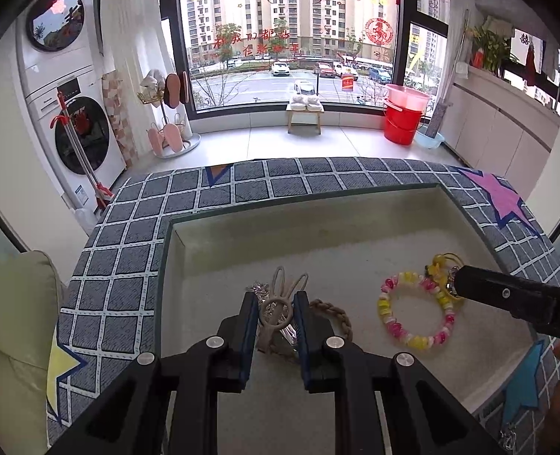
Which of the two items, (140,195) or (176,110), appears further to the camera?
(176,110)

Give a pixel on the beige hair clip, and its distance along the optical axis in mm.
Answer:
(279, 310), 127 mm

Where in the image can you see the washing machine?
[82, 134]

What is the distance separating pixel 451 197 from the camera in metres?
0.202

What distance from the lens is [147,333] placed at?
0.143m

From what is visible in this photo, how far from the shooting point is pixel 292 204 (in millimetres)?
196

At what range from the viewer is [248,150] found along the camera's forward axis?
4.809ft

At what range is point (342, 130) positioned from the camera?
169.5 centimetres

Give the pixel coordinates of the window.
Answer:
(293, 46)

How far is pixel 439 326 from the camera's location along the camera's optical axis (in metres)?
0.134

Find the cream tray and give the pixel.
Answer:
[304, 224]

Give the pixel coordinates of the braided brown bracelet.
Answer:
(333, 313)

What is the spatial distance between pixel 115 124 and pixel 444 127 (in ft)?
8.621

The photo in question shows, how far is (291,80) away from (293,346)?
189.6 cm

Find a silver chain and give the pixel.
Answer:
(259, 289)

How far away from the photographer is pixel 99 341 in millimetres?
131

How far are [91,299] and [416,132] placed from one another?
2.137 meters

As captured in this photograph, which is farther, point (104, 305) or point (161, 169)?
point (161, 169)

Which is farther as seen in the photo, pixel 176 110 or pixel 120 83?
pixel 176 110

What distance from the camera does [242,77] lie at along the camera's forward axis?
1.510 m

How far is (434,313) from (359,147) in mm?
1554

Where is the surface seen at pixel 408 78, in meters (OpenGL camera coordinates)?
(1.107, 1.301, -1.430)

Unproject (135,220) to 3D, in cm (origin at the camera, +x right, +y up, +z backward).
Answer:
(-16.9, 1.0, -23.0)
